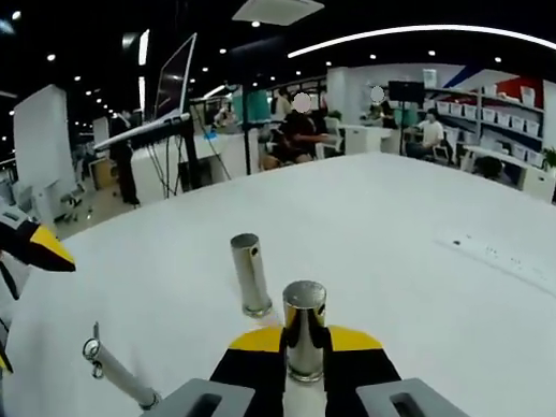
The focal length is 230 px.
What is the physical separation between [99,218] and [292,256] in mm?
3415

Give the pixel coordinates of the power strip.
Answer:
(521, 269)

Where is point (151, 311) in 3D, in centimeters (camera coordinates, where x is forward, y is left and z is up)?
(16.8, 11.6, -8.9)

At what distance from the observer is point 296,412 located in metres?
0.089

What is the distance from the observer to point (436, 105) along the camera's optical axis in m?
3.699

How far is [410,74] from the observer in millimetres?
3940

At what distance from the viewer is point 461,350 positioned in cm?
9.9

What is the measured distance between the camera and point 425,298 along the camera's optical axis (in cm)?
15.7

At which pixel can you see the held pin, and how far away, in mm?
(305, 324), 95 mm

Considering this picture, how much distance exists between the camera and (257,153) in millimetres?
2121

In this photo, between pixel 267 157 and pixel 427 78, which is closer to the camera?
pixel 267 157

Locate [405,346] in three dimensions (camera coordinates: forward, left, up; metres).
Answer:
(0.119, -0.088, -0.095)

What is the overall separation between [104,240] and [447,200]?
63.6 centimetres

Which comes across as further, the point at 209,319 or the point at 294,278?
the point at 294,278

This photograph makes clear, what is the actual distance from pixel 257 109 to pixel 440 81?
4682 millimetres

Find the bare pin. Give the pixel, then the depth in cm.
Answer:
(250, 274), 15.0 cm

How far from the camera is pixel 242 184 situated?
509mm

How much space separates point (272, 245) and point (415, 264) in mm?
163

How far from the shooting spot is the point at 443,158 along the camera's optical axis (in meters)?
3.246

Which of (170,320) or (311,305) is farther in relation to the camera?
(170,320)
